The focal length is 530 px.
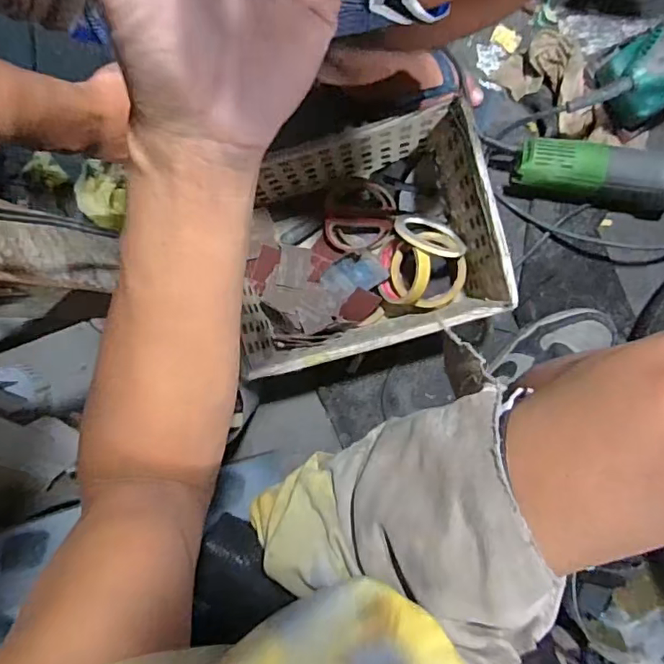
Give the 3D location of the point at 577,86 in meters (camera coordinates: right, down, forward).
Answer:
(0.314, -0.312, 0.673)

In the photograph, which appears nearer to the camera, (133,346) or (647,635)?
(133,346)

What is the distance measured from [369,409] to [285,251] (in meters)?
0.250

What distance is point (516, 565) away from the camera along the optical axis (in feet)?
1.019

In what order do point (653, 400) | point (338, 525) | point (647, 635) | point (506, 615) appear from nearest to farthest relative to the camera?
point (653, 400)
point (506, 615)
point (338, 525)
point (647, 635)

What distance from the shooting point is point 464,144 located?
58.5 cm

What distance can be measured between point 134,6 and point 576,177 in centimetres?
60.1

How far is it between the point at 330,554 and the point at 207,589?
0.121 m

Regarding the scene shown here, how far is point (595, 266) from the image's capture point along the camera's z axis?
71.0cm

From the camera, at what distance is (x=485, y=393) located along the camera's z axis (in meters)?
0.372

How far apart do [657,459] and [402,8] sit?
0.315 m

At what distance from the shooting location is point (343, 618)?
28.4cm

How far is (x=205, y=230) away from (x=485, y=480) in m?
0.215

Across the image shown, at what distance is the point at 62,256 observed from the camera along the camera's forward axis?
0.338m

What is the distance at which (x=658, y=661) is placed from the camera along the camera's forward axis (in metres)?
0.673

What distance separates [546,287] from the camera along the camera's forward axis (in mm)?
721

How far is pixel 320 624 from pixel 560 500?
0.147 m

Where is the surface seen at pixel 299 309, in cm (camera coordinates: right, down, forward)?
(-4.2, -2.9, 71.0)

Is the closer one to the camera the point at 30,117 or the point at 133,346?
the point at 133,346

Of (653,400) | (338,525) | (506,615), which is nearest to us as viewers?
(653,400)

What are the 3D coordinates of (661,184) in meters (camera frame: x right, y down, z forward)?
(0.400, -0.179, 0.631)

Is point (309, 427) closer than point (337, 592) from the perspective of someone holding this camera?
No

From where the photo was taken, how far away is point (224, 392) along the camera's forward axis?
1.065 ft
